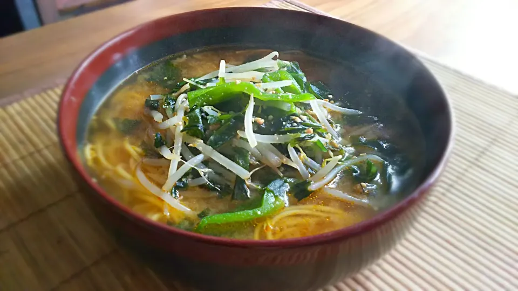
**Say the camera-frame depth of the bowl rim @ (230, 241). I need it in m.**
0.256

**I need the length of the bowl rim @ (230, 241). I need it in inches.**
6.4

